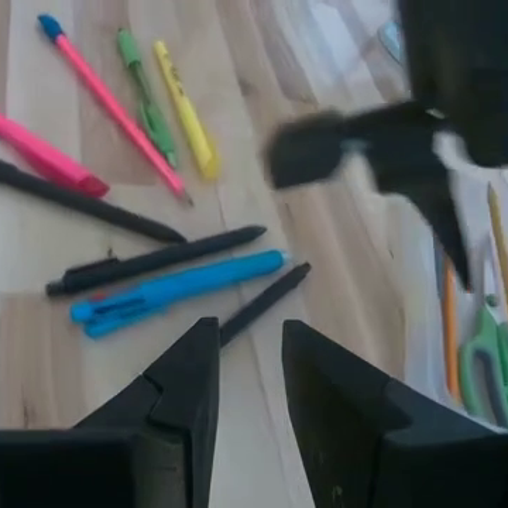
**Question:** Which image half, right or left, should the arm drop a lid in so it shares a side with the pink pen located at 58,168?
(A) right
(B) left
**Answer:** (B) left

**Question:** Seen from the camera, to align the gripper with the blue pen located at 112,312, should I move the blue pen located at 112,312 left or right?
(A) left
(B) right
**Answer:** (B) right

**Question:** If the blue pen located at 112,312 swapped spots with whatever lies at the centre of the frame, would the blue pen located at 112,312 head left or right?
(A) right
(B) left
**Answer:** (A) right

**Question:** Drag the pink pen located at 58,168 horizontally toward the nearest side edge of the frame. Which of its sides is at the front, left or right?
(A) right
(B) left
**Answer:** (B) left

